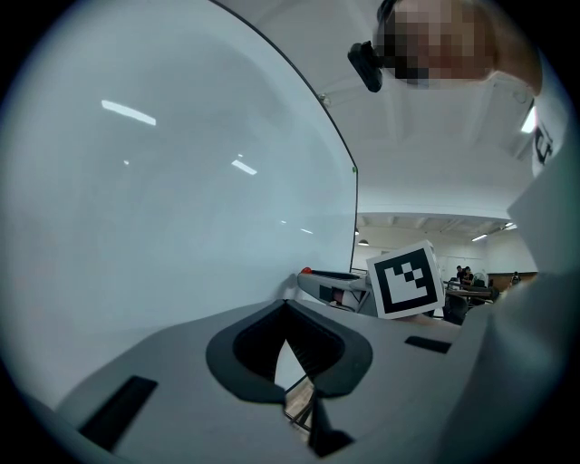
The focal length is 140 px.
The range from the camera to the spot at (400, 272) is 104 millimeters.
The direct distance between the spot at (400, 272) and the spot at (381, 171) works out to 3080 millimeters.
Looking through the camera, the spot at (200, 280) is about 122 millimeters away.
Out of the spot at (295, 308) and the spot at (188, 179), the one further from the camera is the spot at (188, 179).
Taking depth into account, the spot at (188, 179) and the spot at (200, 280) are 101 millimeters apart.
